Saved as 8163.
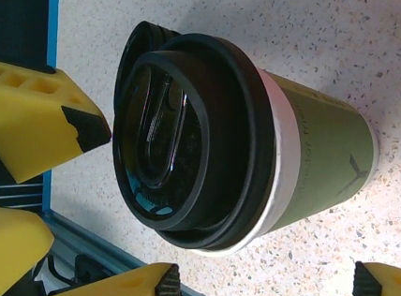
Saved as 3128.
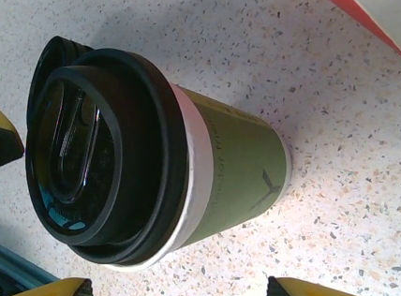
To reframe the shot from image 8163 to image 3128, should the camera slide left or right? Right
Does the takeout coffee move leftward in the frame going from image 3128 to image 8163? No
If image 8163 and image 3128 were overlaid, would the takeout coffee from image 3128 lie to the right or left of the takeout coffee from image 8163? Left
